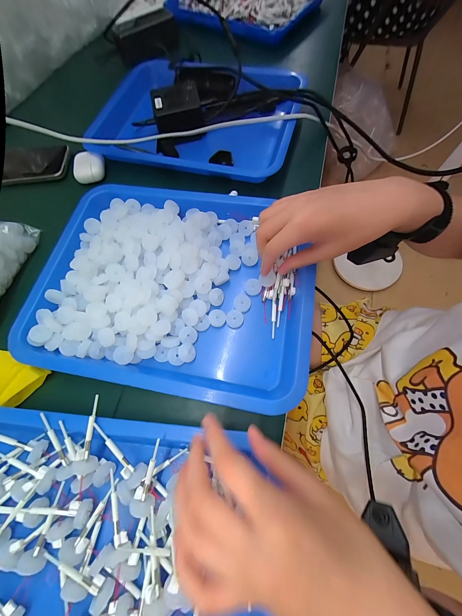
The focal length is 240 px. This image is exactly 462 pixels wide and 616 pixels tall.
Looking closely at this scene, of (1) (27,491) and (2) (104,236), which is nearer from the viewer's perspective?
(1) (27,491)

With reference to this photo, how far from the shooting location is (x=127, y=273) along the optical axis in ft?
0.949

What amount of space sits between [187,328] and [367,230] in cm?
20.4

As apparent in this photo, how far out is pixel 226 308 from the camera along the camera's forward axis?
293 mm

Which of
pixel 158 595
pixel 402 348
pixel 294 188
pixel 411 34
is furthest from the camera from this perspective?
pixel 411 34

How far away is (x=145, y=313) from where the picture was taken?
261mm

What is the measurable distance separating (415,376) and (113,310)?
0.368 metres

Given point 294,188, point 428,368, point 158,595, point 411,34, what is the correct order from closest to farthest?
point 158,595
point 428,368
point 294,188
point 411,34

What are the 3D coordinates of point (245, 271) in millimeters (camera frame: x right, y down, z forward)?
(19, -47, 310)

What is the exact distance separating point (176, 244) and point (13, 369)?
22.6 cm

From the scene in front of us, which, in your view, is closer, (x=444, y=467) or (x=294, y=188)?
(x=444, y=467)

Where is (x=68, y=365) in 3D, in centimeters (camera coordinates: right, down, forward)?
(-17.4, 6.1, 25.3)

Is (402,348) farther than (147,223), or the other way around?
(402,348)

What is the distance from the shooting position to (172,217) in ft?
1.041

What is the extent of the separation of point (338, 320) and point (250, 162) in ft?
1.106

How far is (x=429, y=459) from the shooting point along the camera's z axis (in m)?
0.240

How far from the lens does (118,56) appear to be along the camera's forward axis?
0.501m

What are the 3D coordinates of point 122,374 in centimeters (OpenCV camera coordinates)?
(-11.4, 6.9, 24.7)

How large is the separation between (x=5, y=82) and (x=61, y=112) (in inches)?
3.83

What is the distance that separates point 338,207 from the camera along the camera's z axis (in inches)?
8.01

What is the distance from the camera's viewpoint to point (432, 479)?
0.228 meters

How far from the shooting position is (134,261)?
11.45 inches

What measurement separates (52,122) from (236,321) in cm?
63.0
